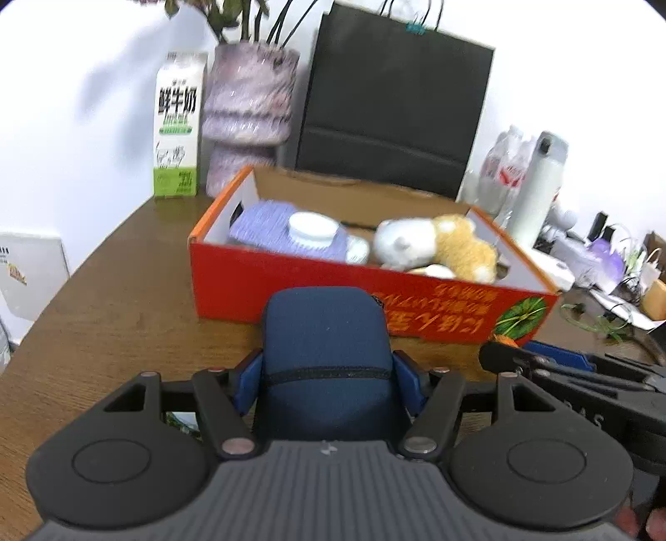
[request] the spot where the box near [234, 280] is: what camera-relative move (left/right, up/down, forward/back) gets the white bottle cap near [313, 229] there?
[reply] Left by 54mm, then down by 41mm, then back by 39mm.
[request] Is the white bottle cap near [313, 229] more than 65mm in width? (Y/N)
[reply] N.
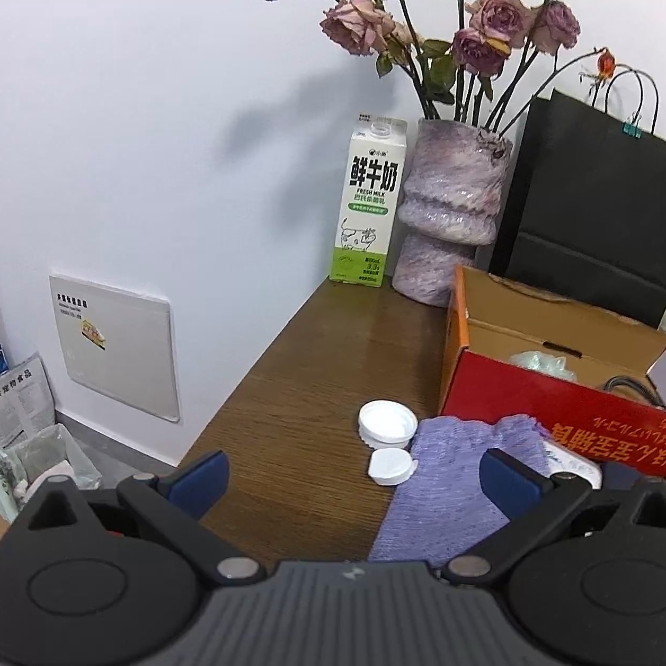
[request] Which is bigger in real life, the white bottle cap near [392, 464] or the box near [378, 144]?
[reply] The box.
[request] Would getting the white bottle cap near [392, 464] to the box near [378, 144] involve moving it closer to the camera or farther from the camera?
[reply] Farther.
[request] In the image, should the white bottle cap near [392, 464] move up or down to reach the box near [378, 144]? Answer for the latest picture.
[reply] Up.
